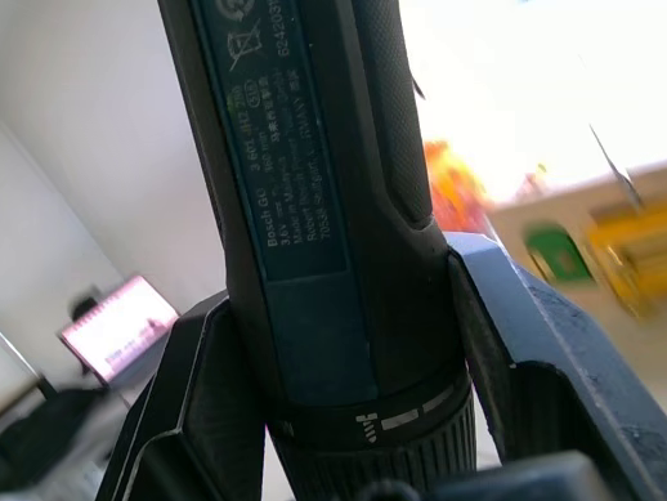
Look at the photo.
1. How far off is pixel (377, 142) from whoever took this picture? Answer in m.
0.068 m
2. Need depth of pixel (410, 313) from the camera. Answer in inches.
3.0 in
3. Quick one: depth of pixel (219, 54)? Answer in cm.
6.4 cm
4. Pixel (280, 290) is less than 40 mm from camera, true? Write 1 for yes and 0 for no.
0
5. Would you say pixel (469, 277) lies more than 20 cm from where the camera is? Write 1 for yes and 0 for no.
0
